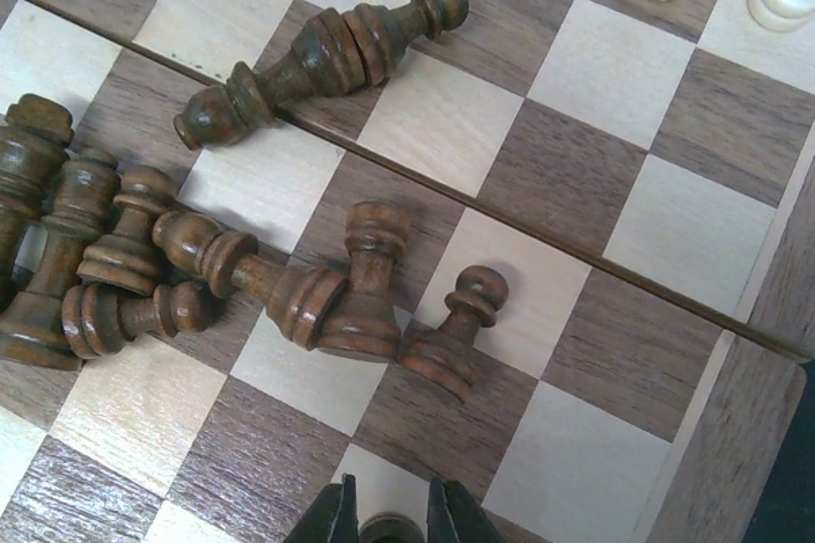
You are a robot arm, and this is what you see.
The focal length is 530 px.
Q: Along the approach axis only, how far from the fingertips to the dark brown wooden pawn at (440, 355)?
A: ~1.8 cm
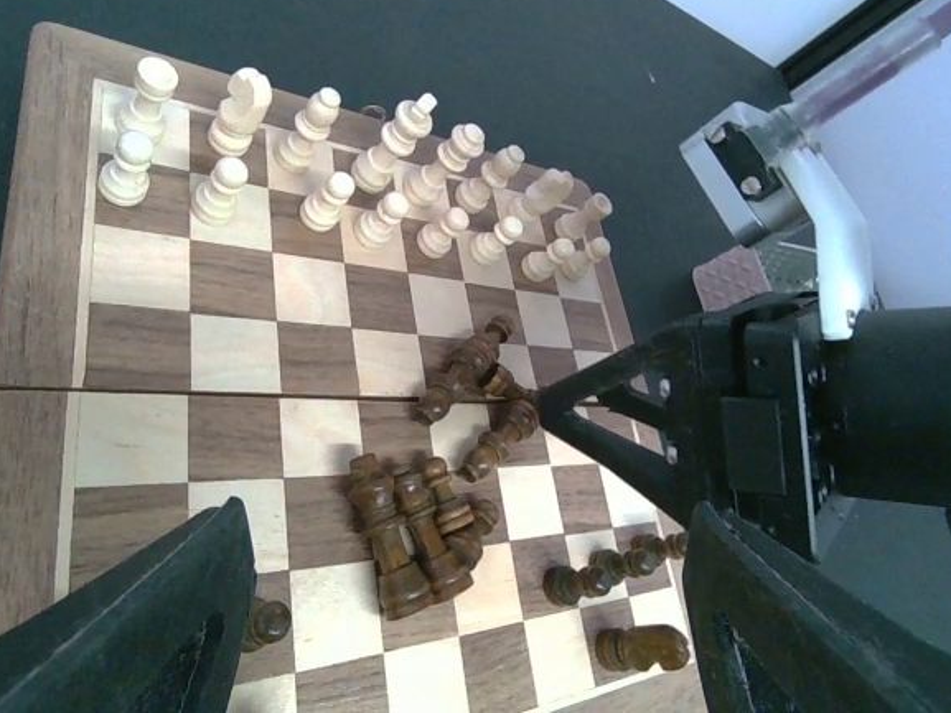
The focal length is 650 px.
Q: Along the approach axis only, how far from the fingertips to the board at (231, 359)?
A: ~12.2 cm
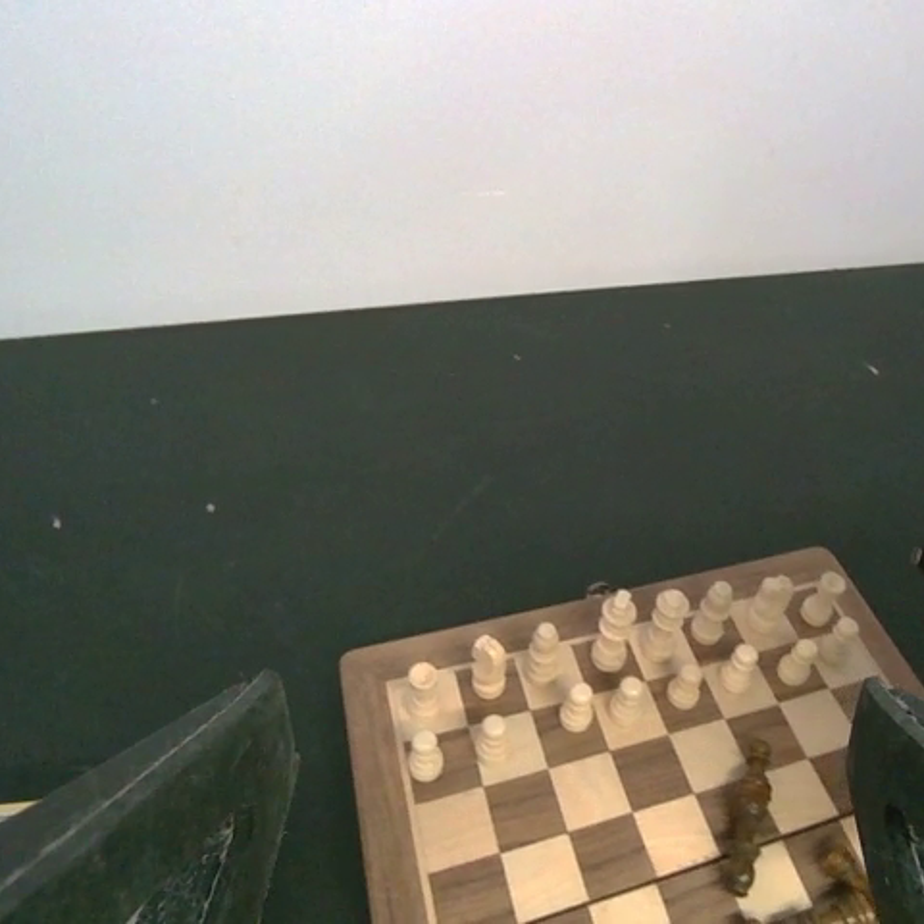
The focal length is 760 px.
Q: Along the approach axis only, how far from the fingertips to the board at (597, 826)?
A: ~15.8 cm
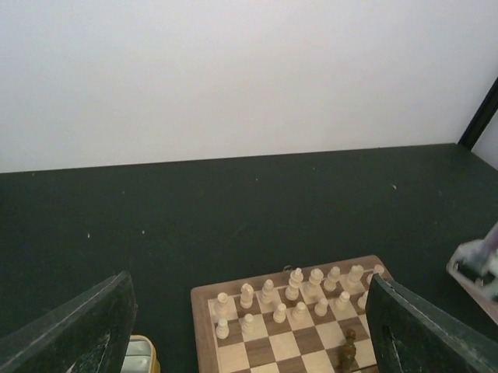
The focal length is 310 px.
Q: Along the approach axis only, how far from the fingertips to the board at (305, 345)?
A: ~17.3 cm
